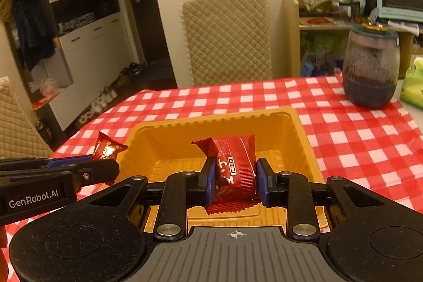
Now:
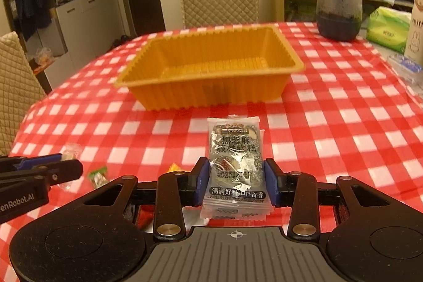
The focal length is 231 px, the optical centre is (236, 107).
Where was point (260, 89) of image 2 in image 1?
hidden
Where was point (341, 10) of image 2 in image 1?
[376, 73]
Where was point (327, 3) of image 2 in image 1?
[358, 63]
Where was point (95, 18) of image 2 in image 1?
[101, 47]
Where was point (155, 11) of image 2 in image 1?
[164, 38]
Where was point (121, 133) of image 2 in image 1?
hidden
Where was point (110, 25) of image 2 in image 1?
[118, 53]
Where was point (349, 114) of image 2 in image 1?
hidden
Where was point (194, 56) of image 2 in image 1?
[191, 149]
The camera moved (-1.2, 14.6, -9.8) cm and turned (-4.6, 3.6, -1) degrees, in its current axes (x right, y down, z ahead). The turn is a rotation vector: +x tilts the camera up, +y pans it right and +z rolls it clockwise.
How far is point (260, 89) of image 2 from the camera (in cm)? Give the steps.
Same point in image 1: hidden, so can't triangulate
Depth by eye: about 33.3 cm
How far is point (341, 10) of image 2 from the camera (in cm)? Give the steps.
Same point in image 1: (376, 73)
Lens distortion: too large to triangulate
Depth by eye: about 49.3 cm
